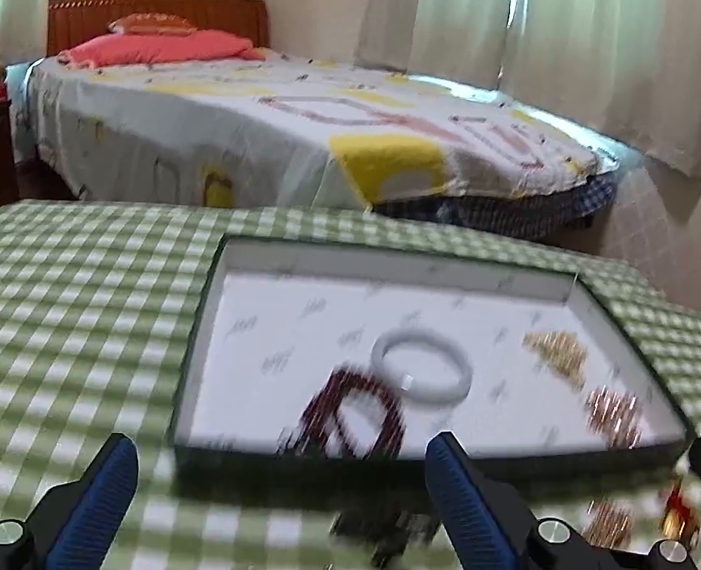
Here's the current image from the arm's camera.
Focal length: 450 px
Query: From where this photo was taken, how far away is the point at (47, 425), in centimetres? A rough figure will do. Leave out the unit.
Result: 20
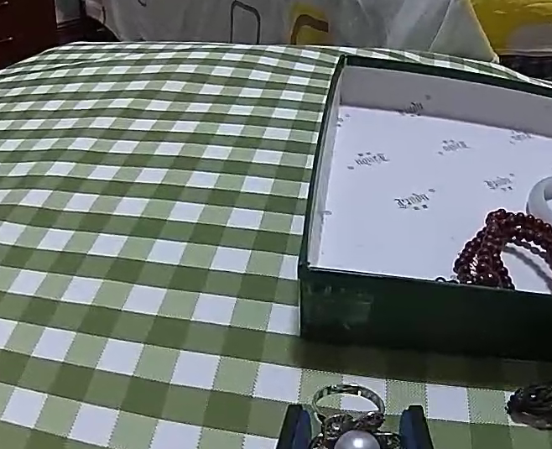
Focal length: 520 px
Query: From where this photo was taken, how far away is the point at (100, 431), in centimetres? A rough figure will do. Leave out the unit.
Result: 15
